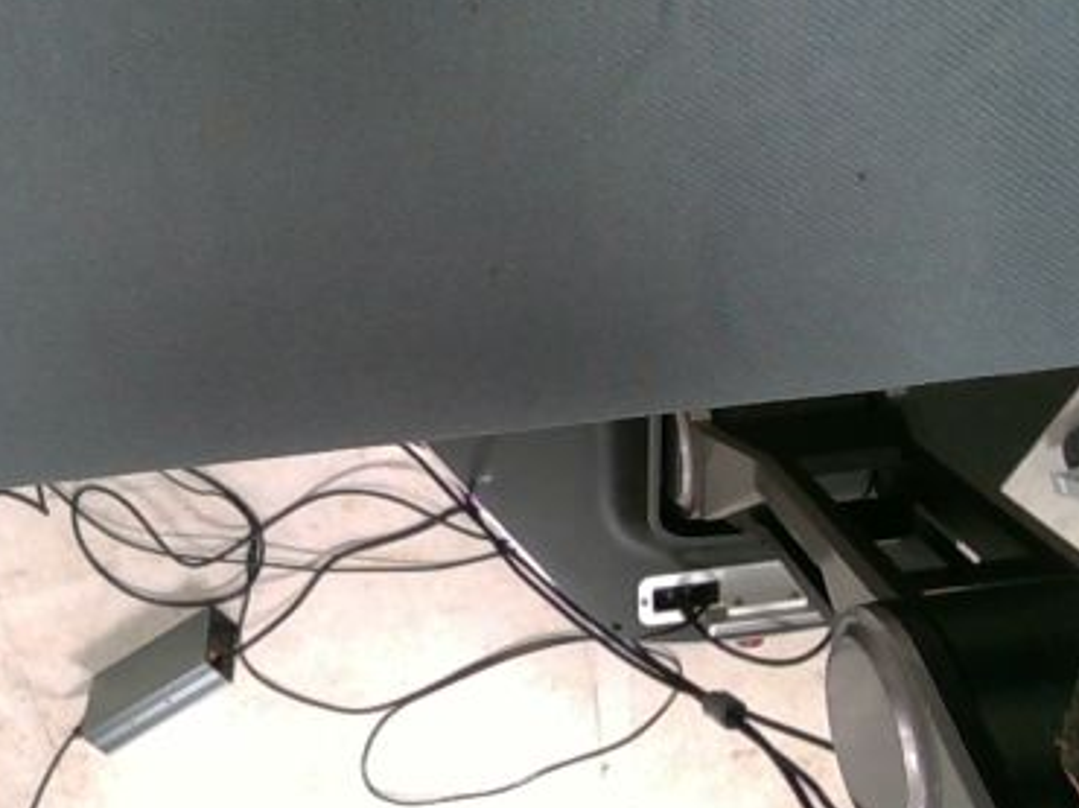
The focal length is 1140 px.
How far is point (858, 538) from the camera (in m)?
0.626
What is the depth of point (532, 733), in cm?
154.4
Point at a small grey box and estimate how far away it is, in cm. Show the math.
Location: (191, 660)
Edges: (82, 724), (237, 631)
Size in the image = √((237 − 82)² + (724 − 631)²) = 181 px
True size ≈ 22.2 cm
Distance from the camera = focal length × true size ÷ size in the image = 1140 × 22.2 ÷ 181 = 139.8 cm
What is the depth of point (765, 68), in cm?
17.6
